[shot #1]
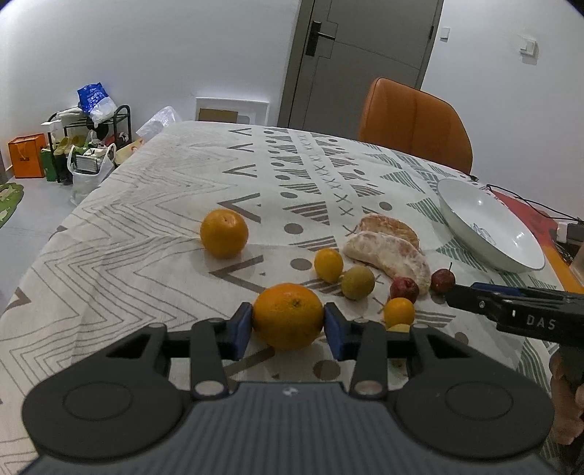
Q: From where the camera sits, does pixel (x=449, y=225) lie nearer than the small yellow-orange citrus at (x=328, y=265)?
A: no
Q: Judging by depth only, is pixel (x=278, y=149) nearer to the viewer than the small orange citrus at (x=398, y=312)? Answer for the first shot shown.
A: no
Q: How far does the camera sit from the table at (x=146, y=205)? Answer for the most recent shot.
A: 248 mm or so.
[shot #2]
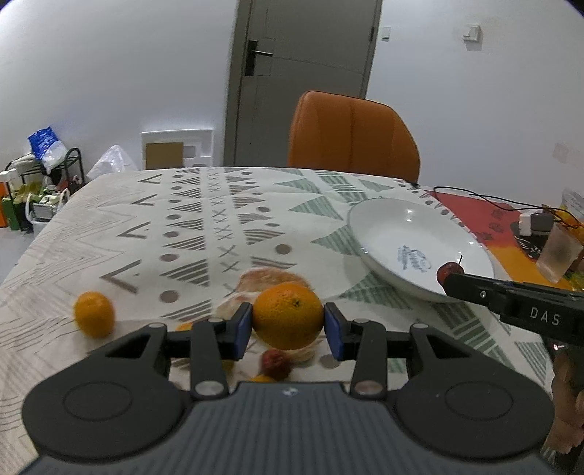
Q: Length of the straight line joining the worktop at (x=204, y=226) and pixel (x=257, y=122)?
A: Straight line: 1449 mm.
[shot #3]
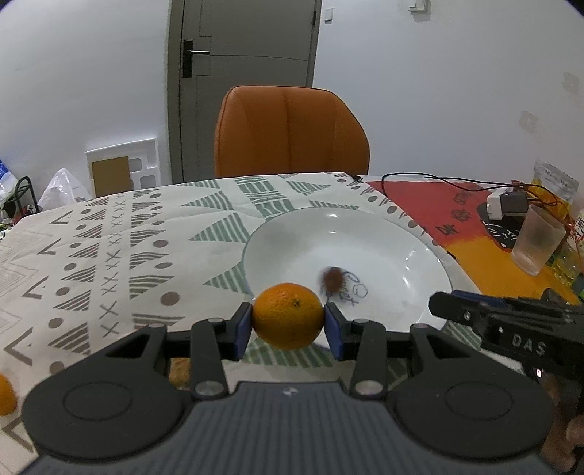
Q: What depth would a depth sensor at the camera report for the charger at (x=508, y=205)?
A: It's about 451 mm away.
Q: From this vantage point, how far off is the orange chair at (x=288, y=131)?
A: Depth: 747 mm.
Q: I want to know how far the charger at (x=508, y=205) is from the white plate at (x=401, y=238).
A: Roughly 381 mm in a straight line.
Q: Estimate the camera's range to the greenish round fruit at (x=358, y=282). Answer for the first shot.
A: That's 201 mm.
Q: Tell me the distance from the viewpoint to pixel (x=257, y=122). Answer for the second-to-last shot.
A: 1575 mm, roughly.
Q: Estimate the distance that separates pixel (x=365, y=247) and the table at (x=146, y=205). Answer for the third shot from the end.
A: It's about 220 mm.
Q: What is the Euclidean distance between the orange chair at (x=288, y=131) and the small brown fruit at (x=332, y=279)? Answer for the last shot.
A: About 592 mm, straight-line.
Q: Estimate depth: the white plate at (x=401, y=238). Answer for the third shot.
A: Looks like 308 mm.
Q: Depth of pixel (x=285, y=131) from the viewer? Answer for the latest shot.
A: 736 mm or so.
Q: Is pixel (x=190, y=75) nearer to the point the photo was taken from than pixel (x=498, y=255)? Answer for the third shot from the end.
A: no
